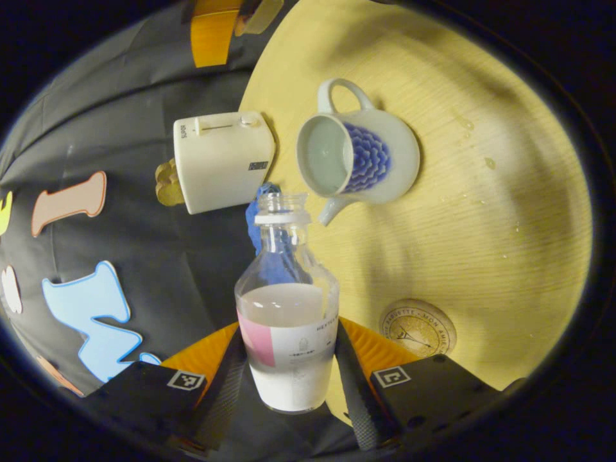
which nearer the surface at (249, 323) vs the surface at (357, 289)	The surface at (249, 323)
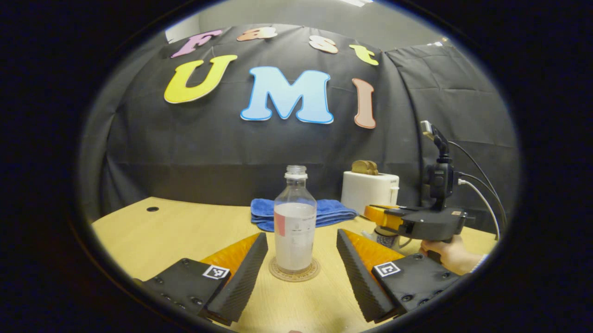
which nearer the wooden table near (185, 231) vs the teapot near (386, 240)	The teapot
